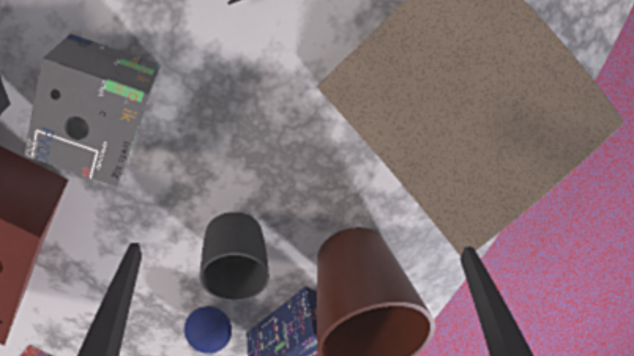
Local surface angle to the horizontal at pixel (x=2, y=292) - 0°
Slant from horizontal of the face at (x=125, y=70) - 90°
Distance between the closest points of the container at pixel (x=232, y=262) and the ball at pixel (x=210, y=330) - 1.9 in
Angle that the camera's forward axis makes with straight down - 35°
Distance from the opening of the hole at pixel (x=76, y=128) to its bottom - 0.3 in
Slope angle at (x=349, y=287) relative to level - 82°
